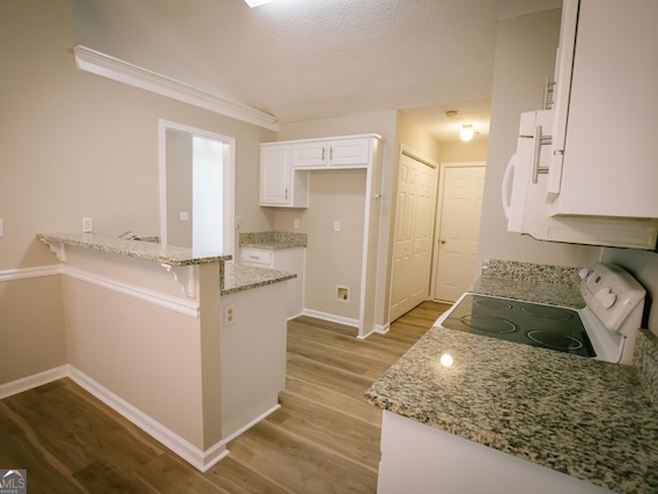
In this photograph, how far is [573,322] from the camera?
4.44ft

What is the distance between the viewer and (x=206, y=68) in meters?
3.21

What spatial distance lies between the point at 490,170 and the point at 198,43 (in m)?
2.77

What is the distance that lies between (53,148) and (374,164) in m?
2.67

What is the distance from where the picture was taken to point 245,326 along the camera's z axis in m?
1.88

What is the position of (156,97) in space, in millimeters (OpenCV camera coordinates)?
(-1550, -1340, 2836)

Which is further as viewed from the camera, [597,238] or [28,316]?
[28,316]

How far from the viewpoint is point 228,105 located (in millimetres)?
3438

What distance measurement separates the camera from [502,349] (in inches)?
41.1

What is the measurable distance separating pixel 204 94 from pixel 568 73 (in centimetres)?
322

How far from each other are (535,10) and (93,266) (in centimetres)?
321

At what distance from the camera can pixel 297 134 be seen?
3.99m

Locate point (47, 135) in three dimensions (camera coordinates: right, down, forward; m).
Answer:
(-2.00, -0.79, 2.23)

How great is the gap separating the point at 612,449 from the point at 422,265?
4.30 m

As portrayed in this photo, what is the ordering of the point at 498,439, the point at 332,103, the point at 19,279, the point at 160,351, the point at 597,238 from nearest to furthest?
the point at 498,439 → the point at 597,238 → the point at 160,351 → the point at 19,279 → the point at 332,103

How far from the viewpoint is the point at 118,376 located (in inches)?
80.6

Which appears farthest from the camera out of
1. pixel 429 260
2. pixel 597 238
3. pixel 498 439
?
pixel 429 260

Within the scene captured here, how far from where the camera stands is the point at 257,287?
6.22 feet

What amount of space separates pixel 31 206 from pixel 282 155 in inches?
93.5

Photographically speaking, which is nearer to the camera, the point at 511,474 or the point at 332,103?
the point at 511,474

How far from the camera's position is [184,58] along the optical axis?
3079 mm

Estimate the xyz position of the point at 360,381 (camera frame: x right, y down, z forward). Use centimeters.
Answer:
(25, 109, 259)

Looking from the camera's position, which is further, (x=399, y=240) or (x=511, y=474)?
(x=399, y=240)
